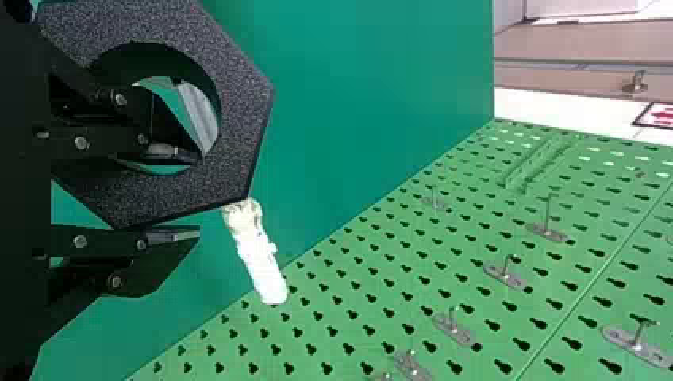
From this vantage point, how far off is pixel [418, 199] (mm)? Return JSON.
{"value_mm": 901}

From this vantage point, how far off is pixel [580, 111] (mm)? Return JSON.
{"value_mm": 1271}

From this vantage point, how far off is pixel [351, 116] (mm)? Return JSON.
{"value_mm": 800}

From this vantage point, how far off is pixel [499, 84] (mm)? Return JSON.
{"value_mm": 1655}

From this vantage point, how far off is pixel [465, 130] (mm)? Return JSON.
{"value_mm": 1078}

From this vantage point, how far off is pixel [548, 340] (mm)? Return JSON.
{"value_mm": 532}

